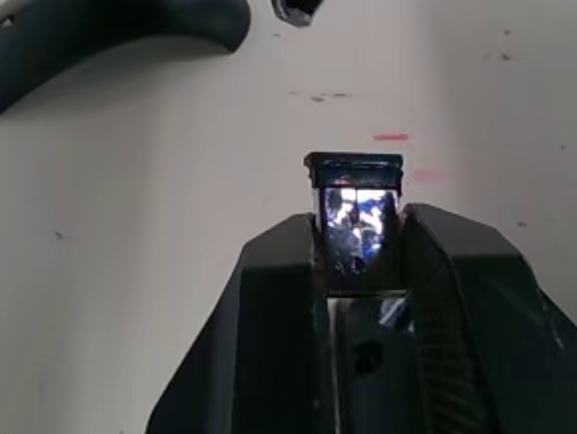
What's the z-distance of the mouse cover at [104, 29] from the camera? Answer in a sentence. Seen from the camera, the mouse cover at [104, 29] lies at a depth of 0.277 m.
For this image, determine the depth of the small dark receiver at [358, 221]. Answer in a sentence. Measured from the camera, the small dark receiver at [358, 221] is 0.104 m away.
What's the range from the camera to the surface at [454, 219]? Answer in a sentence. In this image, the depth of the surface at [454, 219] is roughly 0.095 m.
Tell me the distance from the viewpoint to the surface at [362, 117]. Answer in a sentence. The distance between the camera and the surface at [362, 117] comes out to 0.276 m.
Tell me how far into the scene the surface at [480, 307] sits, measured from the camera. Answer in a sentence. Along the camera's viewing axis, the surface at [480, 307] is 0.073 m out.
Please tell me the depth of the surface at [56, 333] as seen from the camera. Answer in a sentence. From the viewpoint of this photo, the surface at [56, 333] is 0.232 m away.
What's the distance from my viewpoint to the surface at [546, 205]? Answer in a sentence. The distance from the camera to the surface at [546, 205] is 0.249 m.
Work out how far the surface at [44, 87] is from the camera's viewpoint. Answer in a sentence. The z-distance from the camera to the surface at [44, 87] is 0.297 m.
